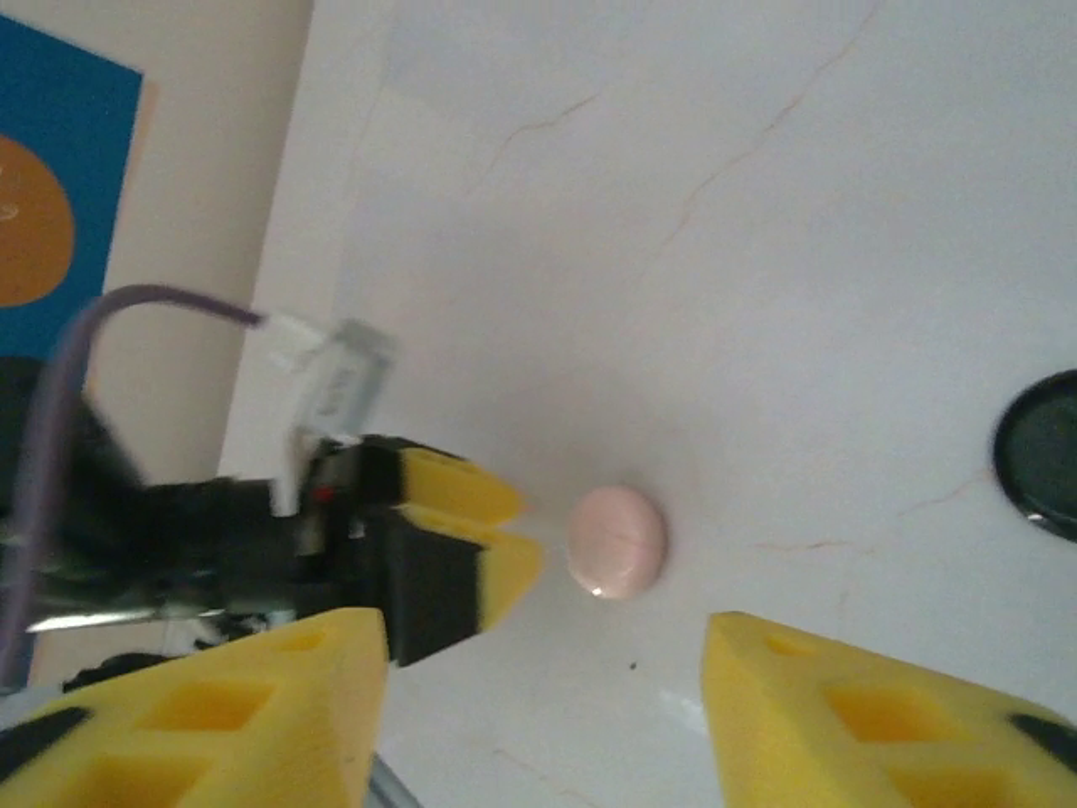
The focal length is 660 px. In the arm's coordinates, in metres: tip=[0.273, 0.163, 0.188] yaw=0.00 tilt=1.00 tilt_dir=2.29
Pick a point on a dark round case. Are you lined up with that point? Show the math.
Dark round case: at (1044, 457)
Spot straight below the gripper: (930, 590)
Offset right in the image ≈ 0.038 m
Offset up in the image ≈ 0.039 m
Image right, in the arm's axes = (cos(yaw), sin(yaw)) = (cos(0.00), sin(0.00)) = (1.000, 0.000)
Image up, in the arm's axes = (-sin(yaw), cos(yaw)) = (0.000, 1.000)
Move = offset right × image right + offset up × image up = 0.038 × (1.000, 0.000) + 0.039 × (0.000, 1.000) = (0.038, 0.039) m
Target = tip + move = (0.273, 0.163) + (0.038, 0.039) = (0.311, 0.202) m
Length of the move = √(0.038² + 0.039²) = 0.054 m
Lined up (within 0.02 m)? 0.054 ≥ 0.02, so no
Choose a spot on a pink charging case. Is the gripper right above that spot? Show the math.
Pink charging case: at (616, 541)
Spot straight below the gripper: (930, 590)
Offset right in the image ≈ -0.121 m
Offset up in the image ≈ 0.017 m
Image right, in the arm's axes = (cos(yaw), sin(yaw)) = (cos(0.00), sin(0.00)) = (1.000, 0.000)
Image up, in the arm's axes = (-sin(yaw), cos(yaw)) = (0.000, 1.000)
Move = offset right × image right + offset up × image up = -0.121 × (1.000, 0.000) + 0.017 × (0.000, 1.000) = (-0.121, 0.017) m
Target = tip + move = (0.273, 0.163) + (-0.121, 0.017) = (0.152, 0.180) m
Length of the move = √((-0.121)² + 0.017²) = 0.122 m
Lined up (within 0.02 m)? 0.122 ≥ 0.02, so no
